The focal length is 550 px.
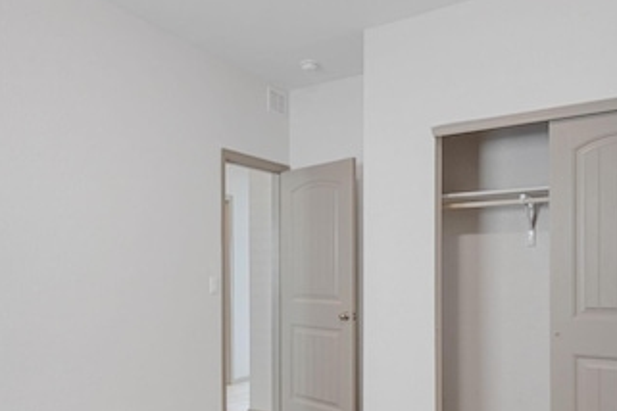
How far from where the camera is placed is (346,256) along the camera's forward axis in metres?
4.15

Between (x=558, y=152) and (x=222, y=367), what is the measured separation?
8.28 feet

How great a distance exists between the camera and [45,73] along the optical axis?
2.84 metres

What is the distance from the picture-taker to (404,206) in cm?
351

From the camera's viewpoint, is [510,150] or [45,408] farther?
[510,150]

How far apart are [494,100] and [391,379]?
1.74 m

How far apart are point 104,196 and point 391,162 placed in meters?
1.76

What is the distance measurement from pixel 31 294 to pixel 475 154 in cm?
300

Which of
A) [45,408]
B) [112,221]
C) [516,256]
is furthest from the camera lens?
[516,256]

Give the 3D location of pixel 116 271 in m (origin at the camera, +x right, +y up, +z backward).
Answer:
(-1.15, -0.39, -3.12)

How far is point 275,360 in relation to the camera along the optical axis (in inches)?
181

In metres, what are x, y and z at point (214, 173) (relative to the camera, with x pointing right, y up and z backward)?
(-0.70, 0.22, -3.99)

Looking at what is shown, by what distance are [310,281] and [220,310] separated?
80cm

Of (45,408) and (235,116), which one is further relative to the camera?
(235,116)

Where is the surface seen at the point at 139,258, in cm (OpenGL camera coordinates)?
(-106, -33, -330)

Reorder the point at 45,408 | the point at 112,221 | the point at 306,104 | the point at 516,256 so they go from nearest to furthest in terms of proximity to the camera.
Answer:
1. the point at 45,408
2. the point at 112,221
3. the point at 516,256
4. the point at 306,104

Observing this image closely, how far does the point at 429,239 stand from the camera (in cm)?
341

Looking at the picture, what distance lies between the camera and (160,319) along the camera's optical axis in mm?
3401

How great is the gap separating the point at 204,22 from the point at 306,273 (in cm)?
198

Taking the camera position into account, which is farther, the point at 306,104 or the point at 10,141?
the point at 306,104

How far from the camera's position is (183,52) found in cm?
382

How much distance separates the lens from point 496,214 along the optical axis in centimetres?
392

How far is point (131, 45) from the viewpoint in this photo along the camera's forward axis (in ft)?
11.1
